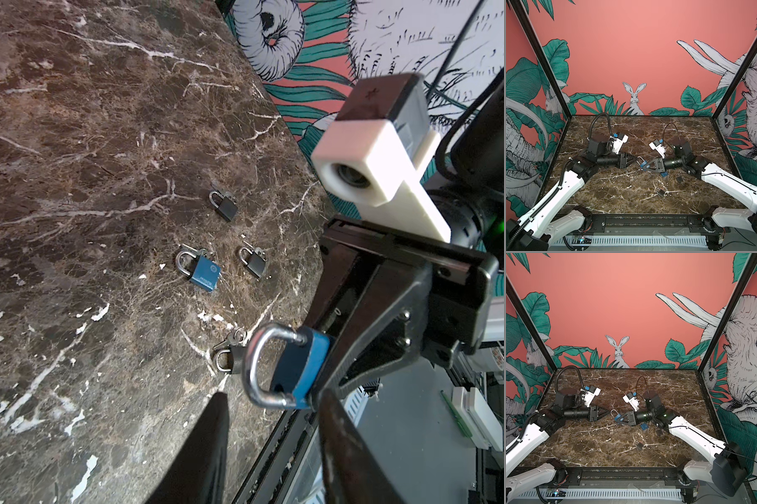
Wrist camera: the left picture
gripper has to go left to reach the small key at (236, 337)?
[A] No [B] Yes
B
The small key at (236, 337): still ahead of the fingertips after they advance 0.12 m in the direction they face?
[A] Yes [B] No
A
